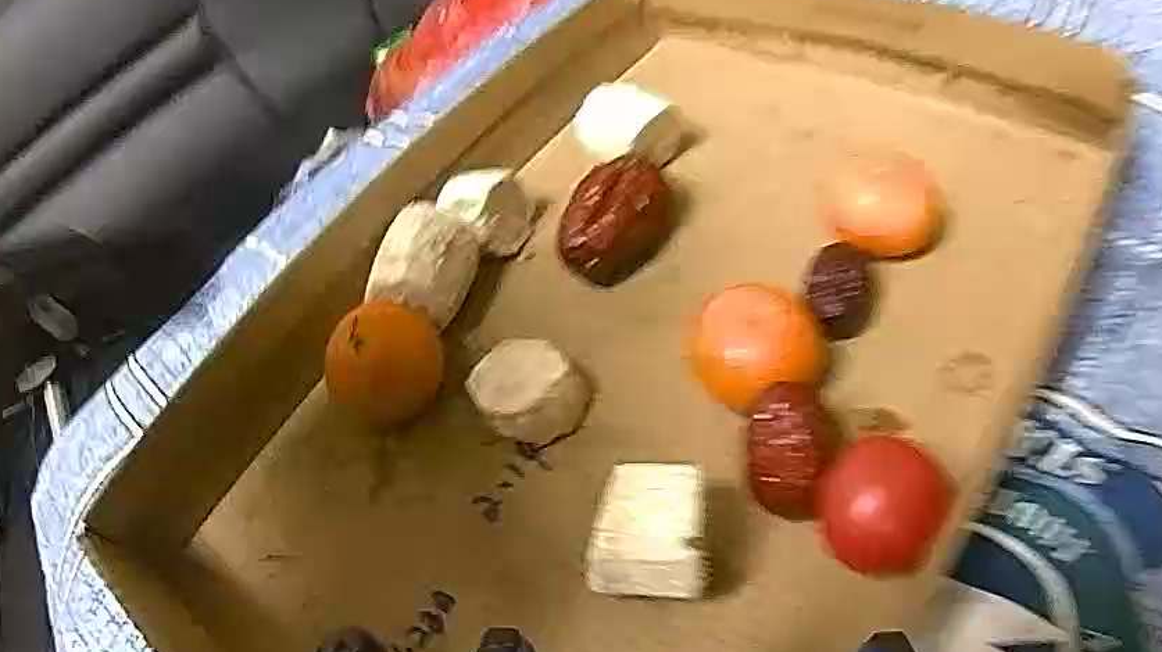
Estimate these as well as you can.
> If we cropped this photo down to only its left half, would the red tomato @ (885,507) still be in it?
no
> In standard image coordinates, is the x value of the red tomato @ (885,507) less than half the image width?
no
